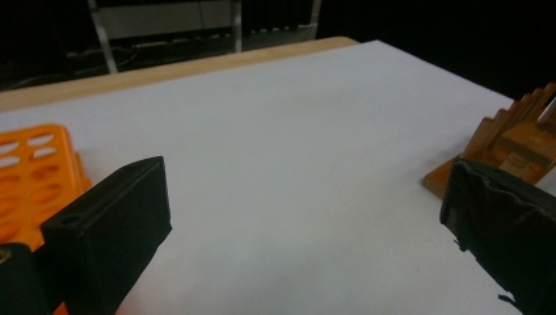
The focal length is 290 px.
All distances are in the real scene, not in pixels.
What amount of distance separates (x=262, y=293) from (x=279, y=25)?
257.0 centimetres

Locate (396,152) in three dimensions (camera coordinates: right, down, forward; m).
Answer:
(0.136, -0.006, 0.328)

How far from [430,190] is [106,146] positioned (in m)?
0.33

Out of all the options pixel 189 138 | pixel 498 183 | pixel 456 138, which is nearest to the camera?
pixel 498 183

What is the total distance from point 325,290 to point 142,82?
396 mm

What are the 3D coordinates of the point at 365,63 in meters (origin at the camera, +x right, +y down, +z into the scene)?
(0.159, -0.172, 0.518)

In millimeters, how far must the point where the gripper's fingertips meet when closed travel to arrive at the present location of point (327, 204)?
156

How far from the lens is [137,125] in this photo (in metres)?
0.33

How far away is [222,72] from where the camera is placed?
44.2 cm

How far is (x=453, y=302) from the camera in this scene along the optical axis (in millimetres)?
201

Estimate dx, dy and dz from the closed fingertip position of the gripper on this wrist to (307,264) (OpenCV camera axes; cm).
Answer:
(1.2, 7.3, 10.1)

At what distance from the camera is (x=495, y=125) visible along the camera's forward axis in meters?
0.27

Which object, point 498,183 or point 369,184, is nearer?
point 498,183

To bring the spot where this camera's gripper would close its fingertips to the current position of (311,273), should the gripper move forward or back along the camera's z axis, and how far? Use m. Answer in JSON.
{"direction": "forward", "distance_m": 0.096}

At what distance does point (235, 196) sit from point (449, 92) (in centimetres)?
40.1

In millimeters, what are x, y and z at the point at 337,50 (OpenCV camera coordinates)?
(117, -212, 560)

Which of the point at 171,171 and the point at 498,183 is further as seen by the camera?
the point at 171,171

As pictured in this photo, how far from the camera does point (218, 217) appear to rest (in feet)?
0.79

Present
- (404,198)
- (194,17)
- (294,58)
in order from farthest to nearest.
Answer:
(194,17)
(294,58)
(404,198)

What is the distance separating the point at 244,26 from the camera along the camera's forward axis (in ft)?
7.48

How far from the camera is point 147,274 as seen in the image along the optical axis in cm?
19.8

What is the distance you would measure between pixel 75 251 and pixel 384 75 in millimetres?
514

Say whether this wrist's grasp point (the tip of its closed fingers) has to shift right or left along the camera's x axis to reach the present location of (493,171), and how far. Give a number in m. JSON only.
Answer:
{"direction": "right", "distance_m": 0.047}

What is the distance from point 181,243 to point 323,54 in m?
0.44

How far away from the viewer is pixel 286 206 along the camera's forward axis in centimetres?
25.5

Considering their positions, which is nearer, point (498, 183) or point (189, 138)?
point (498, 183)

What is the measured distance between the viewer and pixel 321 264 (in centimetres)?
21.5
